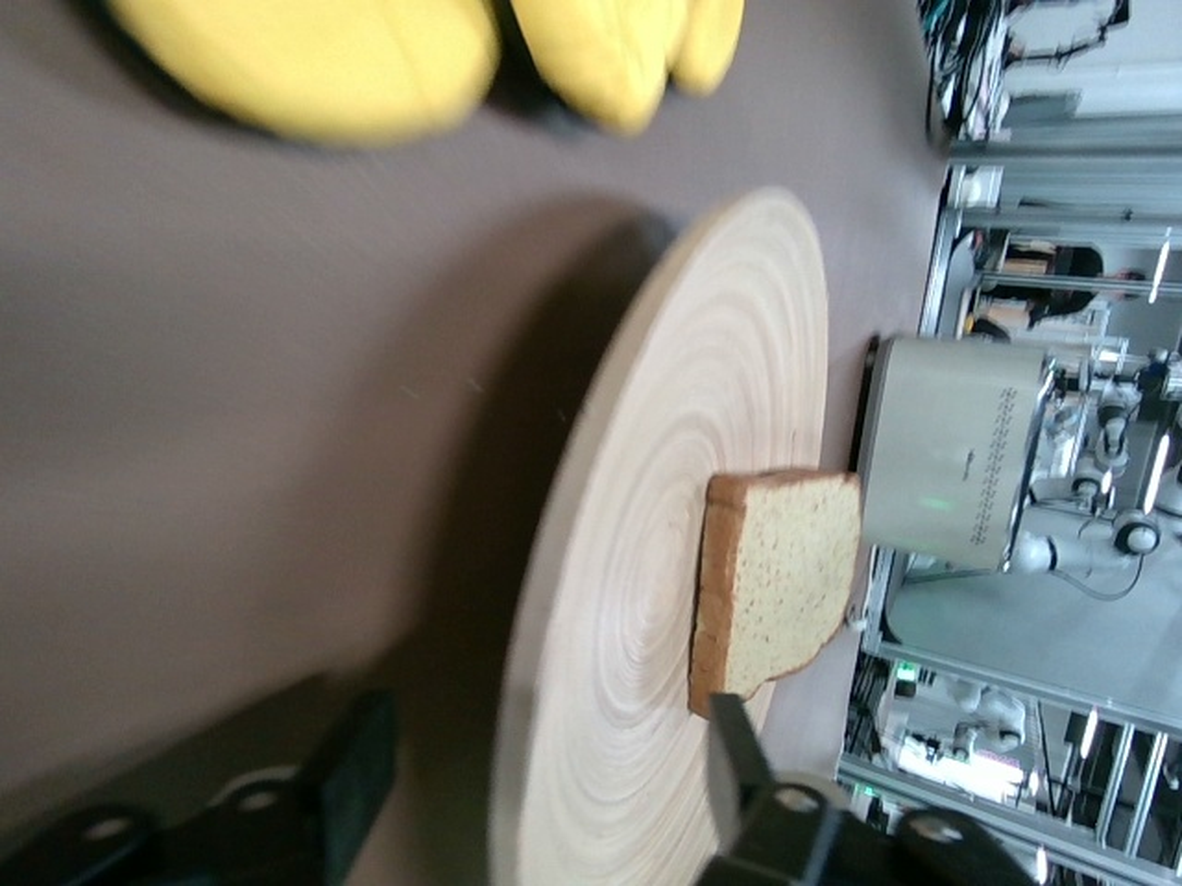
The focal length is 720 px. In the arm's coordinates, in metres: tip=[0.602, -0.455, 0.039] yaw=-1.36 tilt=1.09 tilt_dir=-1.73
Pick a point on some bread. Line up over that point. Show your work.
Bread: pixel (782, 534)
Going straight down, the gripper lands at: (545, 718)
Gap right in the picture ~ 0.180 m
Gap up in the picture ~ -0.043 m (measured in the arm's xy plane; from this camera angle, the point appears above the landing spot)
Picture right, in the arm's axes = (cos(yaw), sin(yaw)) = (cos(-1.36), sin(-1.36)) = (0.209, -0.978)
Picture up, in the arm's axes = (-sin(yaw), cos(yaw)) = (0.978, 0.209)
Move = gap right * picture right + gap up * picture up = 0.180 * (0.209, -0.978) + (-0.043) * (0.978, 0.209) = (-0.004, -0.185) m
Target = tip + move = (0.602, -0.455) + (-0.004, -0.185) = (0.598, -0.640) m
Length of the move = sqrt((-0.004)**2 + (-0.185)**2) = 0.185 m
Lined up to begin with (within 0.02 m)? 0.185 >= 0.02, so no
